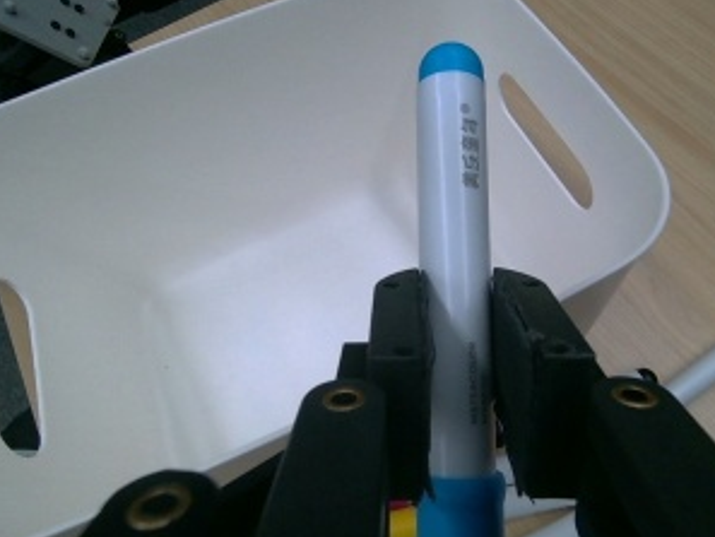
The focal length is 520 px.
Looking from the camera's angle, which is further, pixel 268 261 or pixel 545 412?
pixel 268 261

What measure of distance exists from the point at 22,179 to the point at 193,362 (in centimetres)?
12.8

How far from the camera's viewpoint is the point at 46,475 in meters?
0.224

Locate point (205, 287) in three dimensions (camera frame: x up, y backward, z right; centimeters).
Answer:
(-1.2, -33.9, -9.4)

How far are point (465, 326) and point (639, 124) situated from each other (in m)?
0.329

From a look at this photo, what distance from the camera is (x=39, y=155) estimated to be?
252 mm

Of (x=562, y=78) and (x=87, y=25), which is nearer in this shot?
(x=562, y=78)

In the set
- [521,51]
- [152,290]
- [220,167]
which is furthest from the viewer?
[152,290]

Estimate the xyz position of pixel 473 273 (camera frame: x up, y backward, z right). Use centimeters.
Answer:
(-0.1, -10.3, 2.3)

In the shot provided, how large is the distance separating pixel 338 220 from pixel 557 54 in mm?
183

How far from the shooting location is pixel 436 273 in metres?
0.105

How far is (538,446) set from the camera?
75mm

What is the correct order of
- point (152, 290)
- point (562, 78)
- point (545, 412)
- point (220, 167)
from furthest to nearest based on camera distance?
point (152, 290)
point (220, 167)
point (562, 78)
point (545, 412)

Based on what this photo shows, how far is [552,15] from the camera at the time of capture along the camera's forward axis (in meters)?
0.413

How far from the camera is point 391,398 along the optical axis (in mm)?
76

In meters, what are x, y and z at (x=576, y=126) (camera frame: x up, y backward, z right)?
(0.057, -0.201, 0.088)

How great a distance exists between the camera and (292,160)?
0.312m

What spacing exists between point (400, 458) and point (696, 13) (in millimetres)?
471

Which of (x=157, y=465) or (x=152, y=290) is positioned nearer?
(x=157, y=465)

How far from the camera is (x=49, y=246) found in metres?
0.282

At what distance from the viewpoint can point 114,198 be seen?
28.6cm

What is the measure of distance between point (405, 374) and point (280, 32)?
0.712ft

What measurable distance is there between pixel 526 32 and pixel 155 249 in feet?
0.771
